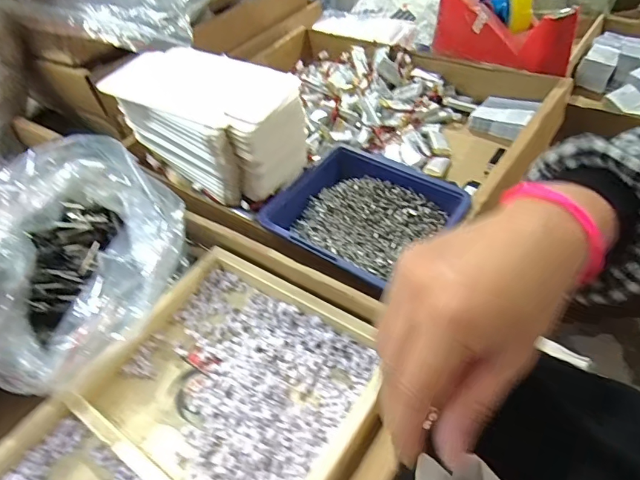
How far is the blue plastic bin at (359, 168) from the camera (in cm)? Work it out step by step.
Edge pixels: (257, 219), (470, 197)
True span ~ 18.7 cm
Span in the image = sqrt((470 - 257)**2 + (219 - 197)**2) = 214 px
Focal length ~ 440 px
Depth = focal length * true span / span in the image = 440 * 18.7 / 214 = 38.4 cm
